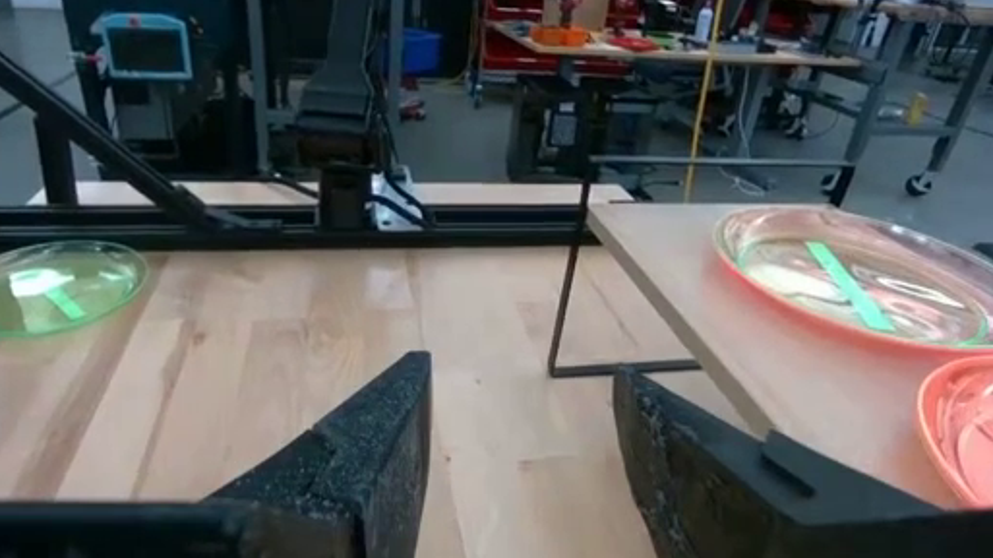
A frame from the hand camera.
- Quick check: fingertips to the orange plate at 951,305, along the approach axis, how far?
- 190 mm
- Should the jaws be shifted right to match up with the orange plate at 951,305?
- yep
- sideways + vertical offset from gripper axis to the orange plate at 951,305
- 242 mm right, then 73 mm down
